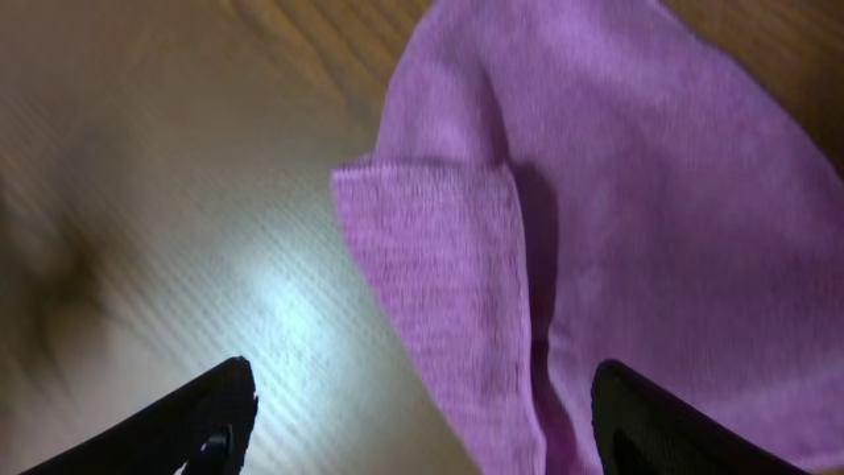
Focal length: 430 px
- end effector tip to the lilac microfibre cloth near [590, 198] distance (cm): 15
